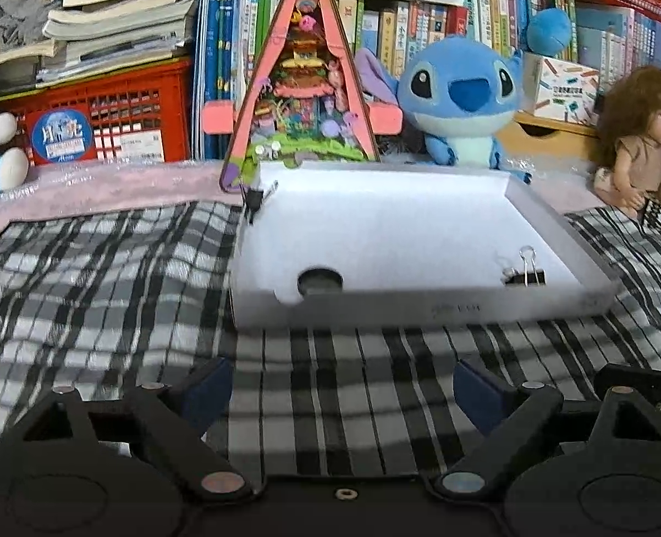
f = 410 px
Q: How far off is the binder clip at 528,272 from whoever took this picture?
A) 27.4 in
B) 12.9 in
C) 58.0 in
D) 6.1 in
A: B) 12.9 in
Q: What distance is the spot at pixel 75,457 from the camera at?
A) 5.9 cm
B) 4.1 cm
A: A) 5.9 cm
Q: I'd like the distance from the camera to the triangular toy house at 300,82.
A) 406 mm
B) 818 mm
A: A) 406 mm
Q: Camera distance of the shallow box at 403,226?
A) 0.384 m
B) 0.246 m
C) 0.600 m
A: A) 0.384 m
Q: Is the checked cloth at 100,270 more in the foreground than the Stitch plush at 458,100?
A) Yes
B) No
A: A) Yes
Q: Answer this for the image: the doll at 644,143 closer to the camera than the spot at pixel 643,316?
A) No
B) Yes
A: A) No
